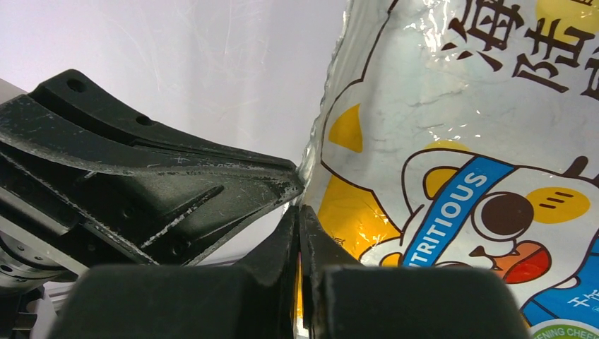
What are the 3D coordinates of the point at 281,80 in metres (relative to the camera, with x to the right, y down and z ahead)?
(-0.040, -0.179, 0.587)

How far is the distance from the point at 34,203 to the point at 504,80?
0.649 ft

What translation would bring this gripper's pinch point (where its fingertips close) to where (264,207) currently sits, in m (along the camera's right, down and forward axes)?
(-0.017, -0.002, -0.002)

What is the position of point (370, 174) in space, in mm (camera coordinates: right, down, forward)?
(35, 1, 158)

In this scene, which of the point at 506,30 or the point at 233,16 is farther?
the point at 233,16

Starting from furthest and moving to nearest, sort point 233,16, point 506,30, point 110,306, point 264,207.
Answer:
point 233,16 > point 264,207 > point 506,30 > point 110,306

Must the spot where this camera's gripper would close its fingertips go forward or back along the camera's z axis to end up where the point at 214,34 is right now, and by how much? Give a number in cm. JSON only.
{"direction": "forward", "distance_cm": 34.2}

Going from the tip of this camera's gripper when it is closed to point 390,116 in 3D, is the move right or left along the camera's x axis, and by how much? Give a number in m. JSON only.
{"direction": "right", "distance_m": 0.042}

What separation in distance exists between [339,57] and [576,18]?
0.273 ft

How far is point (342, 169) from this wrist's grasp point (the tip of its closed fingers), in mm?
31

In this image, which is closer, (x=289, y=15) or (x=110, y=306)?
(x=110, y=306)

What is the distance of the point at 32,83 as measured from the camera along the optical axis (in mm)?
432

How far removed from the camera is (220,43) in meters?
0.504

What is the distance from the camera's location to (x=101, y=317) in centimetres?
3.0

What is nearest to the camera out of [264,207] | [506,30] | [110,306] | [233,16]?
[110,306]

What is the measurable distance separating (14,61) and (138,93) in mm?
152

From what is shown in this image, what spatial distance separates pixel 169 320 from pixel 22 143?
0.421 ft

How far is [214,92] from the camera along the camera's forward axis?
55.1 cm

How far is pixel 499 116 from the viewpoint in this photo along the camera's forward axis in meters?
0.128

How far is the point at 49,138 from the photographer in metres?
0.120

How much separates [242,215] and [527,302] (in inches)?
6.31

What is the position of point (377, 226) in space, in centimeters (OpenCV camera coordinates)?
(4.1, 2.9, 16.9)

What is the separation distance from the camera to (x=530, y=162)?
0.439ft

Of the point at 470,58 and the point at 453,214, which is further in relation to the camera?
the point at 453,214

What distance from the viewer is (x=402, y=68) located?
0.130m

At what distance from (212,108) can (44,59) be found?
0.244 metres

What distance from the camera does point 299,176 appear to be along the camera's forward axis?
0.490 ft
